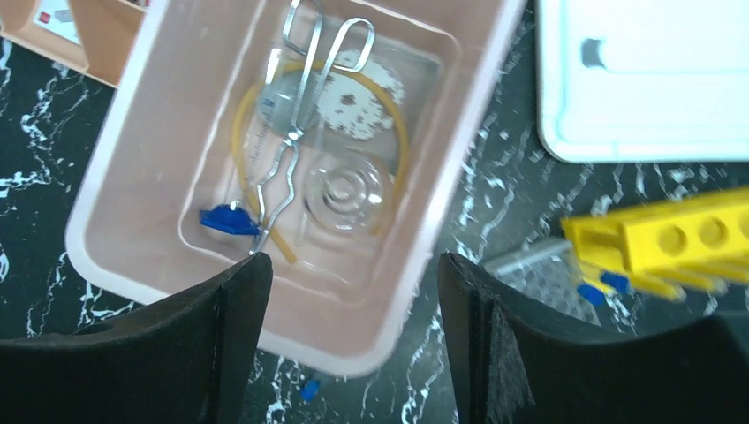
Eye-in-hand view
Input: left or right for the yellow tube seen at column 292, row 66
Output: Left!
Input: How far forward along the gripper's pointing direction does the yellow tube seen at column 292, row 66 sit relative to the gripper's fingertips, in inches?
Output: Approx. 9.7 in.
